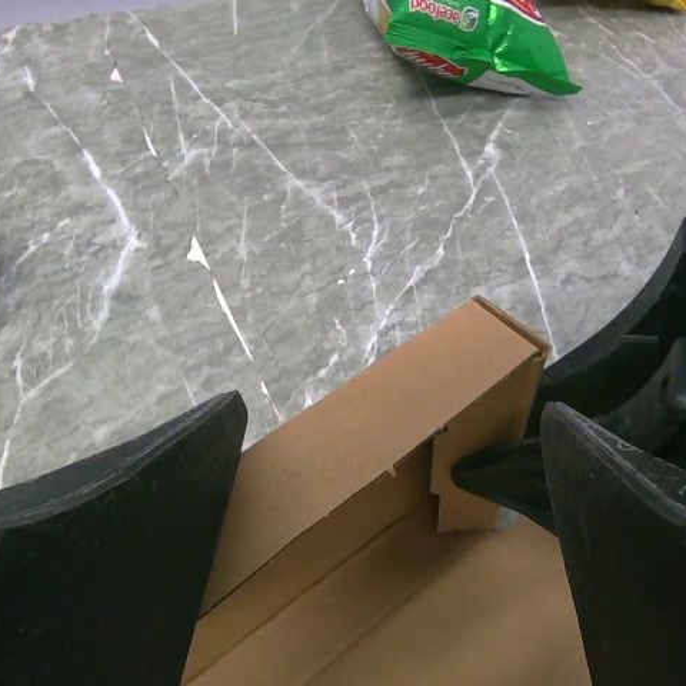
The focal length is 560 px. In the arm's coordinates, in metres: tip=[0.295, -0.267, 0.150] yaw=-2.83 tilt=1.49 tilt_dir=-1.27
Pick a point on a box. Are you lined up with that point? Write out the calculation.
Box: pixel (337, 586)
Where the gripper would land if lowered vertically: (388, 426)
Error right in the image ~ -0.008 m
Error up in the image ~ -0.016 m
Image right, in the arm's axes = (cos(yaw), sin(yaw)) = (cos(-2.83), sin(-2.83)) = (-0.952, -0.307)
Image up, in the arm's axes = (-sin(yaw), cos(yaw)) = (0.307, -0.952)
Move = error right * image right + error up * image up = -0.008 * (-0.952, -0.307) + (-0.016) * (0.307, -0.952) = (0.003, 0.018) m
Target = tip + move = (0.295, -0.267) + (0.003, 0.018) = (0.298, -0.249) m
Distance to move = sqrt(0.003**2 + 0.018**2) = 0.018 m
Lined up (within 0.02 m)? 0.018 < 0.02, so yes
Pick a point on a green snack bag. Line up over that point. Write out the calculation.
Green snack bag: pixel (483, 43)
Where the gripper would land if lowered vertically: (388, 426)
Error right in the image ~ 0.062 m
Error up in the image ~ 0.353 m
Image right, in the arm's axes = (cos(yaw), sin(yaw)) = (cos(-2.83), sin(-2.83)) = (-0.952, -0.307)
Image up, in the arm's axes = (-sin(yaw), cos(yaw)) = (0.307, -0.952)
Move = error right * image right + error up * image up = 0.062 * (-0.952, -0.307) + 0.353 * (0.307, -0.952) = (0.049, -0.355) m
Target = tip + move = (0.295, -0.267) + (0.049, -0.355) = (0.344, -0.622) m
Distance to move = sqrt(0.049**2 + (-0.355)**2) = 0.358 m
Lined up before the move (within 0.02 m)? 0.358 >= 0.02, so no
